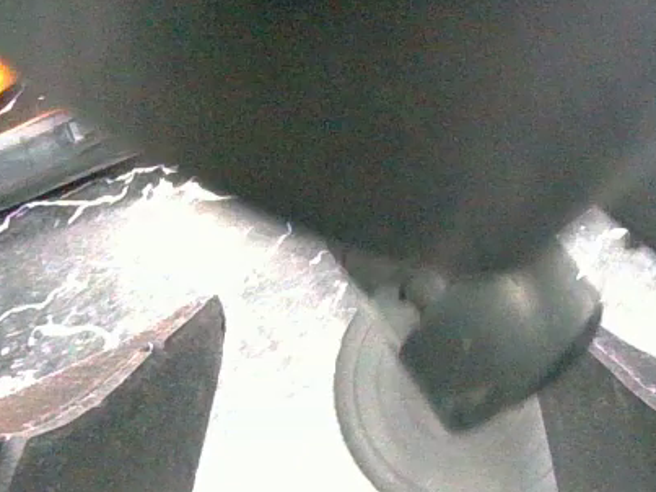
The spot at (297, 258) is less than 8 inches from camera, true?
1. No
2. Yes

1.

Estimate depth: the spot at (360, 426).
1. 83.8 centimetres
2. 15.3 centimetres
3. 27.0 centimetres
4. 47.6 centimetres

3.

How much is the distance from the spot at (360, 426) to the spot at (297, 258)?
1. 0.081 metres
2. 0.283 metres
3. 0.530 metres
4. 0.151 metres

1.

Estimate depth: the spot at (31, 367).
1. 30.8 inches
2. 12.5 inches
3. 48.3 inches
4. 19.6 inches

2.

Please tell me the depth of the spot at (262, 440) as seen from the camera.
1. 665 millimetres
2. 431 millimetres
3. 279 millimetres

3.

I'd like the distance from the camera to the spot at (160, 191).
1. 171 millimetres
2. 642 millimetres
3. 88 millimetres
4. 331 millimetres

4.

